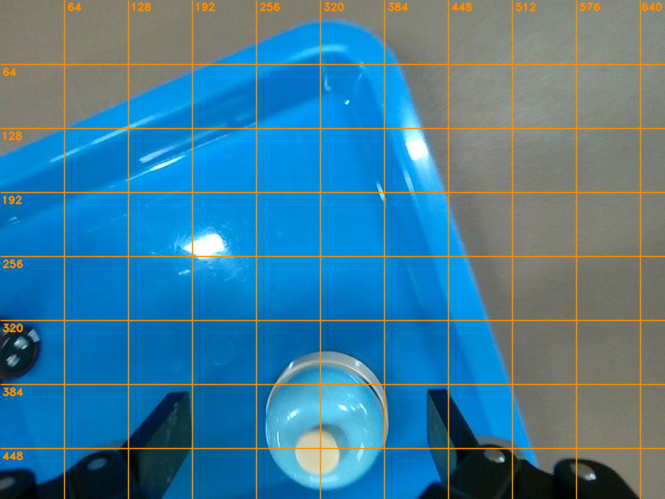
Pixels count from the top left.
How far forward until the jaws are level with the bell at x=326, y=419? about 1.1 cm
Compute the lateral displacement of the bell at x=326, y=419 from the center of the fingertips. 0.7 cm right
